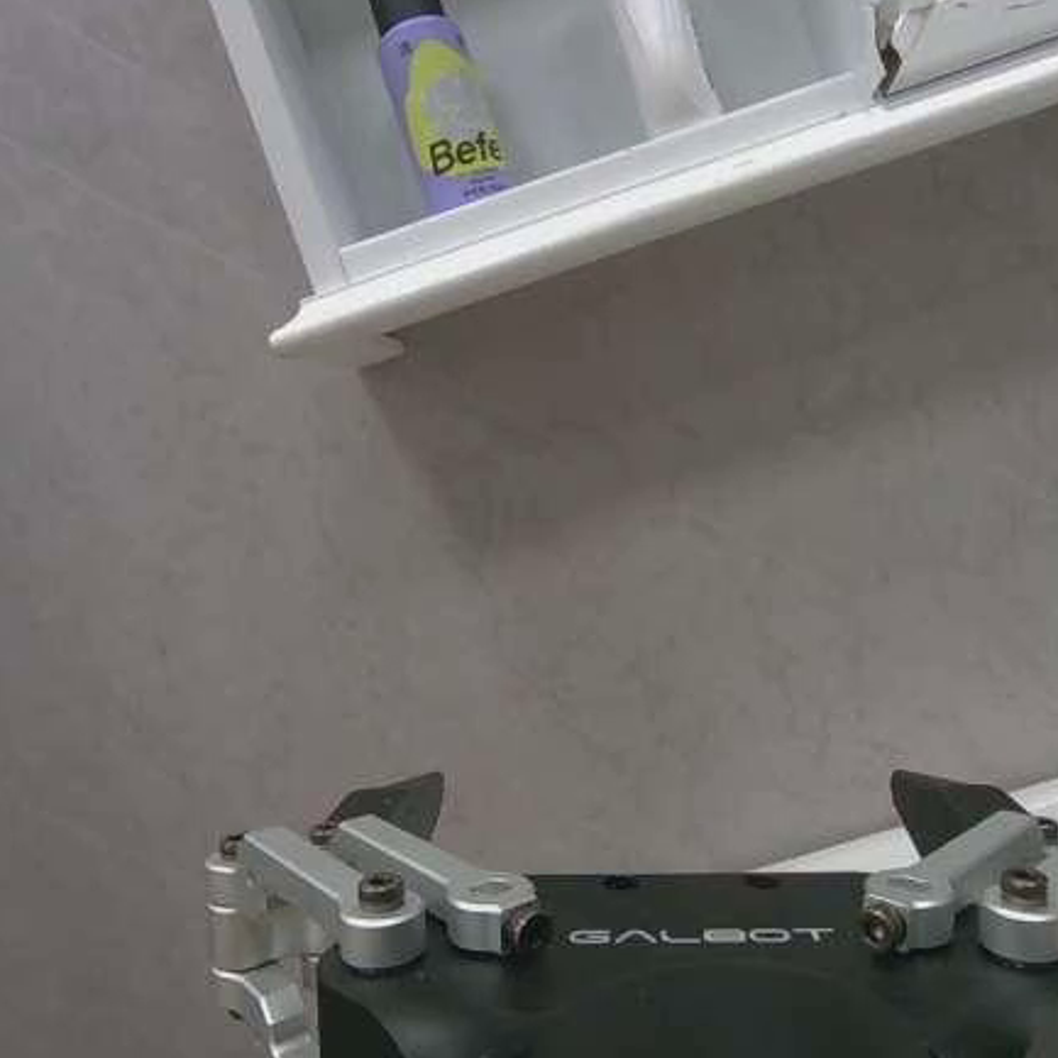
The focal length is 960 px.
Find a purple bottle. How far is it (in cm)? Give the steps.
Pixel: (433, 96)
Endpoints: (391, 97), (474, 68)
Size in pixels = √((474 − 391)² + (97 − 68)²) = 88 px
True size ≈ 3.2 cm
Distance from the camera = focal length × true size / size in pixels = 960 × 3.2 / 88 = 34.9 cm
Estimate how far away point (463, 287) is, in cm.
31.3
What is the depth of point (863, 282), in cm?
39.9
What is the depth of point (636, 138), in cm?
38.2
